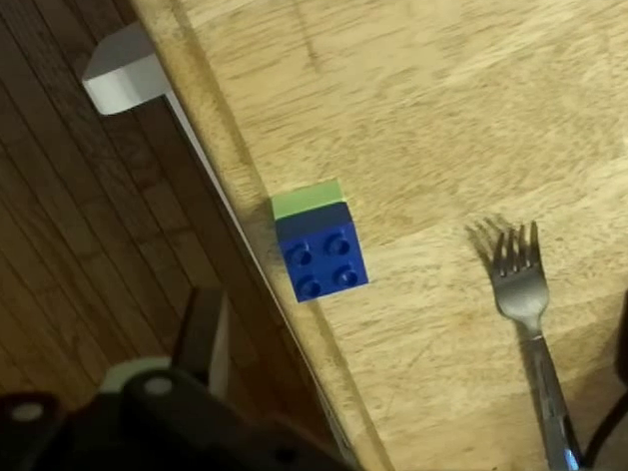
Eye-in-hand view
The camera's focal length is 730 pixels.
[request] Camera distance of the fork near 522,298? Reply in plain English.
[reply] The camera is 0.373 m from the fork near 522,298.
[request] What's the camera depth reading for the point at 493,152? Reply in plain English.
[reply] The depth is 0.333 m.
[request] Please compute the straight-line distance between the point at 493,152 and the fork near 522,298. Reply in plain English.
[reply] Looks like 0.084 m.
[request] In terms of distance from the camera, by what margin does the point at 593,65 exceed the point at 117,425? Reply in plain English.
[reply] The gap is 0.206 m.
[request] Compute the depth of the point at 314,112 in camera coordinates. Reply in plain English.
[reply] Looks like 0.313 m.
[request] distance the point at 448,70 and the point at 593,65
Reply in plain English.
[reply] ~0.063 m
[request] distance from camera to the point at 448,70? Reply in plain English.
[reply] Estimated at 0.311 m.
